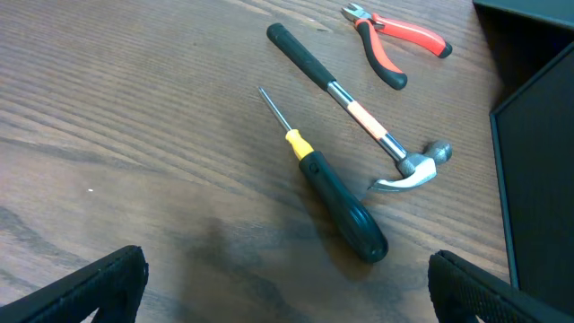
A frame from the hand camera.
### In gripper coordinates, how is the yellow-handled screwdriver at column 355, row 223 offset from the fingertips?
39 millimetres to the right / 34 millimetres down / 66 millimetres forward.

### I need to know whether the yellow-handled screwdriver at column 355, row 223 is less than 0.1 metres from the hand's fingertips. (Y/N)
Y.

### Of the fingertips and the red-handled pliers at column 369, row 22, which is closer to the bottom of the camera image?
The fingertips.

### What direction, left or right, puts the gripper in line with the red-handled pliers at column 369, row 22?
Right.

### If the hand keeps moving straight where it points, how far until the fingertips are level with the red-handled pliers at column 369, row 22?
228 millimetres.

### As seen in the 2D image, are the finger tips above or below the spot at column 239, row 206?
Below.

